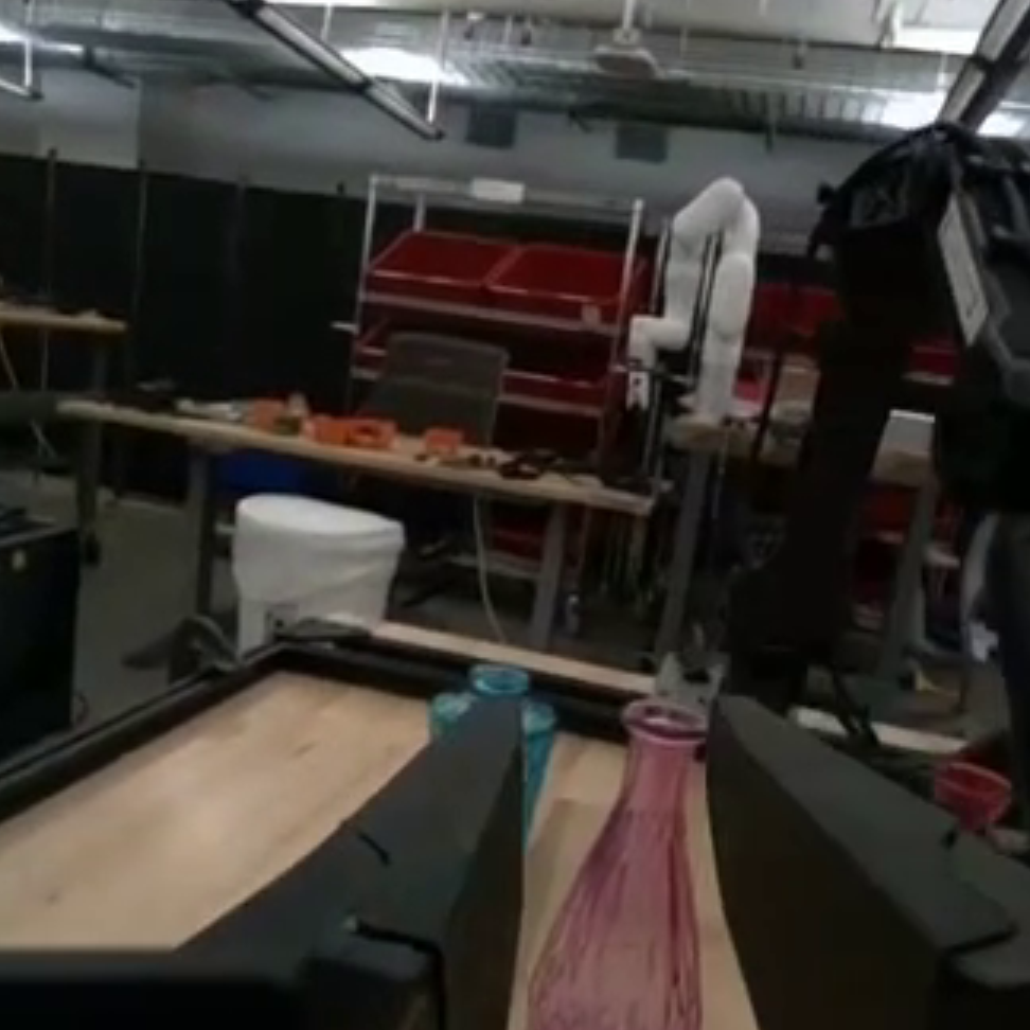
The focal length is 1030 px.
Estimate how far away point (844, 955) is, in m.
0.072
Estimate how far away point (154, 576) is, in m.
4.013
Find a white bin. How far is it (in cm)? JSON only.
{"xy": [313, 548], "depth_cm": 260.8}
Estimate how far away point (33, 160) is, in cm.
462.3
